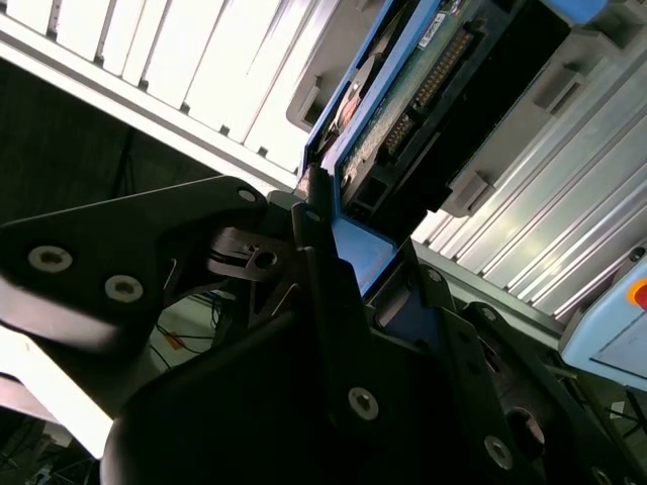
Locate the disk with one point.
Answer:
(405,90)

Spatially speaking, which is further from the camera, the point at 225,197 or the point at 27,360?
the point at 225,197

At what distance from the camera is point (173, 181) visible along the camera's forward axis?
1.281 m

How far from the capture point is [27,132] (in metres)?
1.216

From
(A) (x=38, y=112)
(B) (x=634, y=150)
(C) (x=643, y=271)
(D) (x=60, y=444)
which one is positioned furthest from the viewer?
(D) (x=60, y=444)

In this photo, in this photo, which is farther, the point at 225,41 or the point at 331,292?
the point at 225,41

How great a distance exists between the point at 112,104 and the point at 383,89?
12.34 inches

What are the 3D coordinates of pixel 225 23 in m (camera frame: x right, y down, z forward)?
(-0.079, -0.178, 0.326)

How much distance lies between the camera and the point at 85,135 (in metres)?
1.214

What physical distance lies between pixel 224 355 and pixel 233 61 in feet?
1.080

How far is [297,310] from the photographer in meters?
0.085

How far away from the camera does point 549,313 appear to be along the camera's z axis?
482 mm

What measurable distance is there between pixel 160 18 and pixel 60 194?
1244 millimetres

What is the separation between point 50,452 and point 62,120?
162.2cm

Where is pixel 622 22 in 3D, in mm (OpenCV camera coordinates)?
(221, -160, 292)

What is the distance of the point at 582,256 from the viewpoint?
438 mm

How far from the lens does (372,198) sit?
0.131 meters

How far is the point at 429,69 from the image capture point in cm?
11.4
